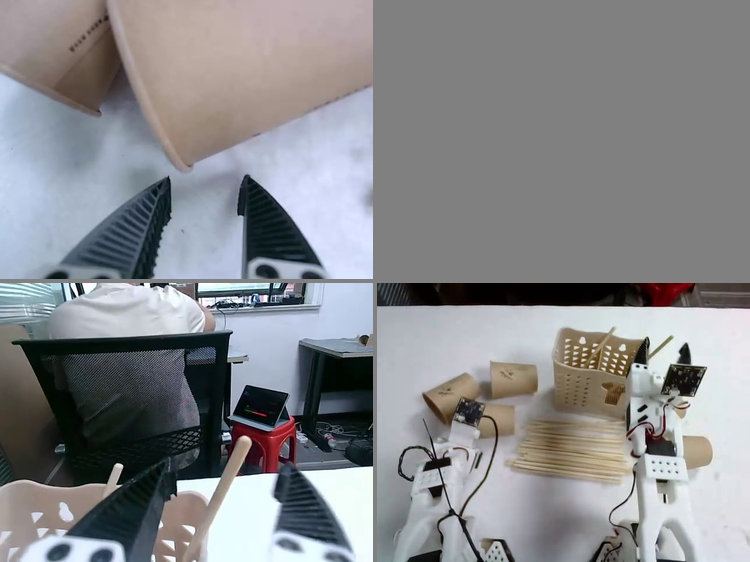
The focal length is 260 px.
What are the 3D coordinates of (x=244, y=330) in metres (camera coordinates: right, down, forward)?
(0.371, -0.644, 1.831)

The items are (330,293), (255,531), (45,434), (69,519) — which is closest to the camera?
(69,519)

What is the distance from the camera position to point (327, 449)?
1712 mm

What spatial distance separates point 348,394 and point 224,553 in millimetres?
1986

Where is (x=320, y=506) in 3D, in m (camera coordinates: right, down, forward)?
(0.045, 0.029, 0.092)

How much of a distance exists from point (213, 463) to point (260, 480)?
0.318m

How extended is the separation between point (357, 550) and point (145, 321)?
0.614m

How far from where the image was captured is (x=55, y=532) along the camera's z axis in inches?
7.94

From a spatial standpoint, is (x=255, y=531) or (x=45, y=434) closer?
(x=255, y=531)

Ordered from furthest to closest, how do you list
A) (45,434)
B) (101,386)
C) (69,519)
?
1. (45,434)
2. (101,386)
3. (69,519)

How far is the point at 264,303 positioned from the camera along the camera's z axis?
1.807 meters

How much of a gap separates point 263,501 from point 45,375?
55.5cm

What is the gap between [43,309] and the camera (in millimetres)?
1390

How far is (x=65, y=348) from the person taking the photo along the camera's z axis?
1.936 ft

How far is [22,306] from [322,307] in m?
1.788

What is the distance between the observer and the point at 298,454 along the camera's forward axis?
5.547ft

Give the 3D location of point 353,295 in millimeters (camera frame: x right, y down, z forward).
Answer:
(1092, -858, 1769)

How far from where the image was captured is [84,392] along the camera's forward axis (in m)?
0.655

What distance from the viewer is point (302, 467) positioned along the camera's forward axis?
155.7 centimetres

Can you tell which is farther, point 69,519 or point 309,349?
point 309,349

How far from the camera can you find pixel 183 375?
2.220 feet

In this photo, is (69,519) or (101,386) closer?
(69,519)

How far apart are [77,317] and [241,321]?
1411 millimetres
